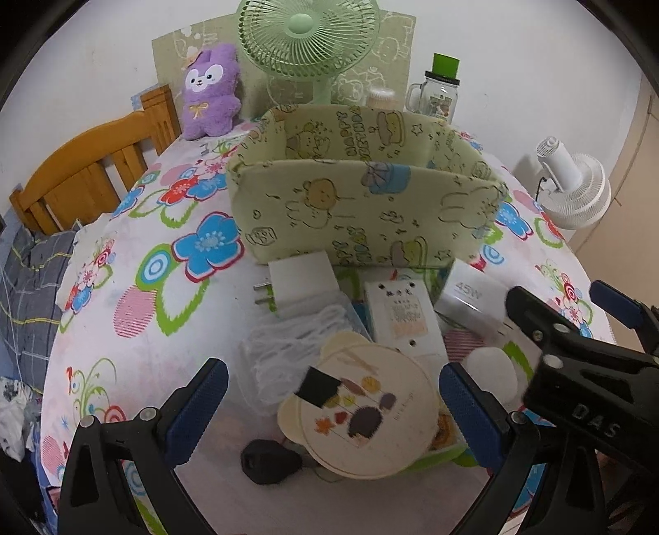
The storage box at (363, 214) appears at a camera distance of 16.2 cm.
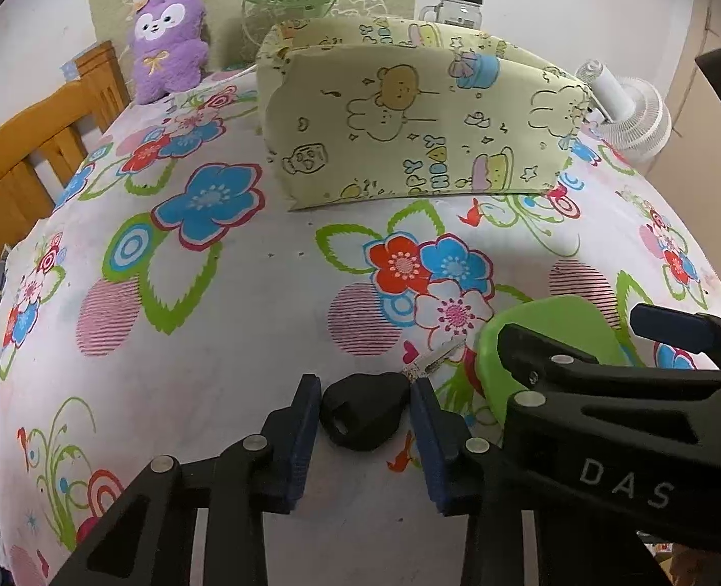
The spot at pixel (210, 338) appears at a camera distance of 13.8 cm.
